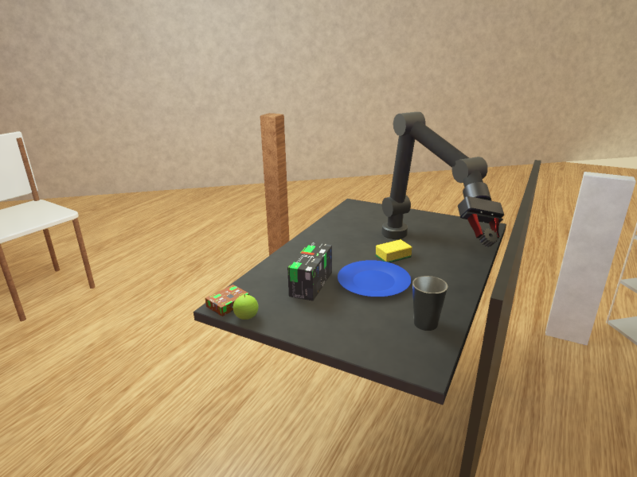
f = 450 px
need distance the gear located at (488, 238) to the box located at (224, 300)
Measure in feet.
2.3 feet
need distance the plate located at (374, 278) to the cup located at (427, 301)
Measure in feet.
0.9 feet
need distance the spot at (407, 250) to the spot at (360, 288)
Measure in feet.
0.8 feet
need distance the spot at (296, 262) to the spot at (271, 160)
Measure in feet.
4.8 feet
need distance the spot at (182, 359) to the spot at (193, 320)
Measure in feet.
1.0 feet
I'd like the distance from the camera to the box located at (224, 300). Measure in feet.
3.7 feet
